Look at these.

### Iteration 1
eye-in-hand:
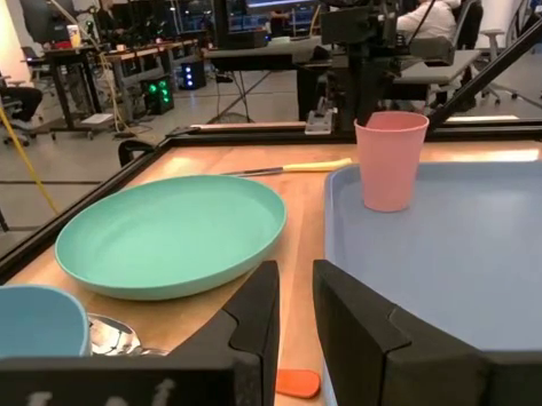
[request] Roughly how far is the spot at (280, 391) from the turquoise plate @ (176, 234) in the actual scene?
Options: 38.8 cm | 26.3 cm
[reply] 26.3 cm
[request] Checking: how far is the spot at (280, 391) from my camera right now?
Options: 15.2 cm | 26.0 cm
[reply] 26.0 cm

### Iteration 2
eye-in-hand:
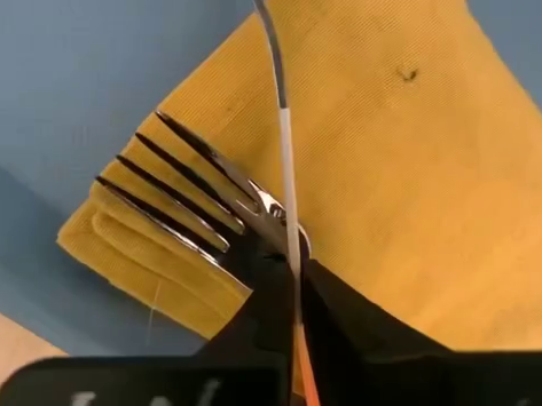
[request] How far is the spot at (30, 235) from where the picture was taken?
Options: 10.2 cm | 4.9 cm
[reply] 10.2 cm
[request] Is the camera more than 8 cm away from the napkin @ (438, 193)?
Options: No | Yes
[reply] Yes

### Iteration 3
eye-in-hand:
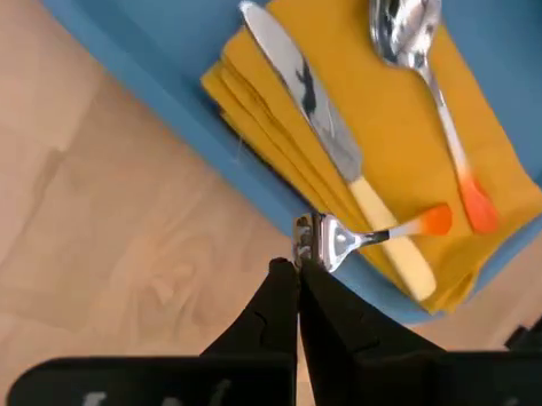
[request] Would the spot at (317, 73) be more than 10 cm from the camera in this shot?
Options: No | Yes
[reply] Yes
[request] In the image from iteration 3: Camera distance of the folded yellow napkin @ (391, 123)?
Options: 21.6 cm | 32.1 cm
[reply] 21.6 cm
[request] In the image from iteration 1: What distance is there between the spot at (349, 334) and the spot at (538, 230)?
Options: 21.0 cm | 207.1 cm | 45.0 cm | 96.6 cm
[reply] 45.0 cm
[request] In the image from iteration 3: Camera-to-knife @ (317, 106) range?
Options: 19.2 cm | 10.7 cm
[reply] 19.2 cm
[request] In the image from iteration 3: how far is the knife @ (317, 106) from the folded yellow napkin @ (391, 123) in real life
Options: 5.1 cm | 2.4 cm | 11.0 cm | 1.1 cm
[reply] 5.1 cm
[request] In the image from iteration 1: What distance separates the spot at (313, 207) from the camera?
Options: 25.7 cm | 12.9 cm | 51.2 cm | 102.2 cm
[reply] 51.2 cm
